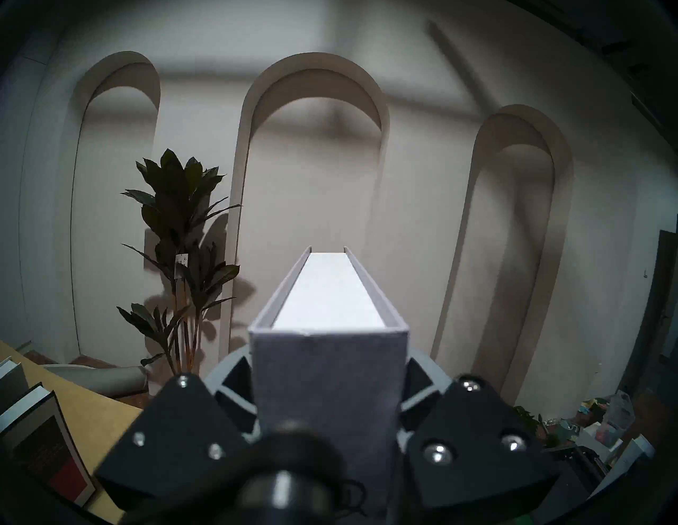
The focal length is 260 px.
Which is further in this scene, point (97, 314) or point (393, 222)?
point (97, 314)

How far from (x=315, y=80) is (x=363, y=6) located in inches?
19.83

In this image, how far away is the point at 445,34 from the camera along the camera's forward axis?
1241 millimetres

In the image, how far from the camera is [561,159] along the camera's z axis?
147.0 cm

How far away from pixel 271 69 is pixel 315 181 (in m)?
0.657

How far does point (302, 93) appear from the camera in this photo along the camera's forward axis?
145.6 cm

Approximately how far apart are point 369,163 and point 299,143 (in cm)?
43.2

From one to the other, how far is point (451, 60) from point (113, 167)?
2186 millimetres

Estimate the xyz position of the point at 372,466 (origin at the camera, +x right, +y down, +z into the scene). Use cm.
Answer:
(1.2, 6.1, 6.9)

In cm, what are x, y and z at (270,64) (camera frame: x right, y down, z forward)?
(-33.0, -104.4, 124.6)

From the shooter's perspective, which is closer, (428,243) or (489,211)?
(428,243)

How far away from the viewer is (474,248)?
64.90 inches

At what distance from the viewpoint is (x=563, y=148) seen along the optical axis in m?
1.408

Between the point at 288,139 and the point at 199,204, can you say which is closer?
the point at 199,204

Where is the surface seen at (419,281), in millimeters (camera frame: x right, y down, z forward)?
(504, 121, 1474)

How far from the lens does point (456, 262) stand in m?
1.659

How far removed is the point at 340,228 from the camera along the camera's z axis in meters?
1.596

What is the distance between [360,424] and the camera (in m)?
0.068

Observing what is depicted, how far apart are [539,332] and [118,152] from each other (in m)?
3.059

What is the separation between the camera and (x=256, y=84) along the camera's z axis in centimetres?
130.1
